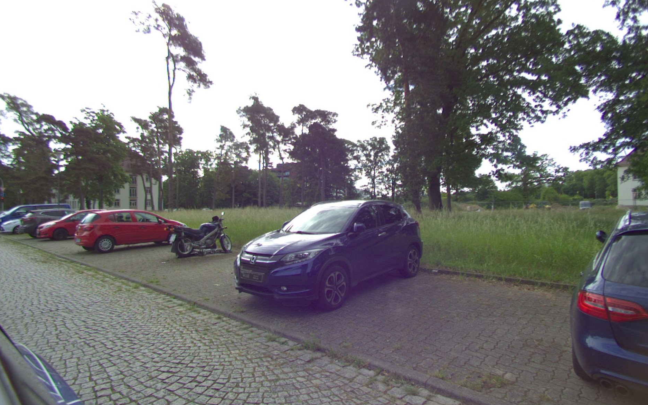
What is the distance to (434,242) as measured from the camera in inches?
365

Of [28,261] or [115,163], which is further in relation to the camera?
[115,163]

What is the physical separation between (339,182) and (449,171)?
34066 millimetres

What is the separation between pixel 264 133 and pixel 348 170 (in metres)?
17.0

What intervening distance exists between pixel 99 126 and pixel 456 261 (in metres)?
77.4

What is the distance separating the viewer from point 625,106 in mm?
18480

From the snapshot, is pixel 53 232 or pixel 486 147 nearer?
pixel 53 232

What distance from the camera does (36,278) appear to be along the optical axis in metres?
7.61

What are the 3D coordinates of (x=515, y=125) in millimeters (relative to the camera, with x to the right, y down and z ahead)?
(13911, -5464, 25268)

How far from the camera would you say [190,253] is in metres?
10.3

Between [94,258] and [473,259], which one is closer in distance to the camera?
[473,259]

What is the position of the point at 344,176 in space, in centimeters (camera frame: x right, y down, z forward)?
(351, -449, 6028)

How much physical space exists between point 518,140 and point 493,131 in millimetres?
2249

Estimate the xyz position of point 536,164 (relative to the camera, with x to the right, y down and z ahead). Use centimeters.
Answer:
(1598, -279, 2618)

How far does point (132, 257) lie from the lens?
446 inches

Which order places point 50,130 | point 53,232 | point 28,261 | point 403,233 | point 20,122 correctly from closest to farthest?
point 403,233 → point 28,261 → point 53,232 → point 50,130 → point 20,122

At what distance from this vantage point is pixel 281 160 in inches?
2567

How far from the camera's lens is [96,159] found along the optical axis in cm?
4833

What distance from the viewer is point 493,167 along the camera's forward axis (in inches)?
1237

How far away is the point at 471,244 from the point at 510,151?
2186 cm

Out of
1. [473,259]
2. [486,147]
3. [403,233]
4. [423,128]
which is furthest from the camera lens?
[486,147]

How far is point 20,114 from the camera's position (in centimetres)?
5358

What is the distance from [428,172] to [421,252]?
17.6m
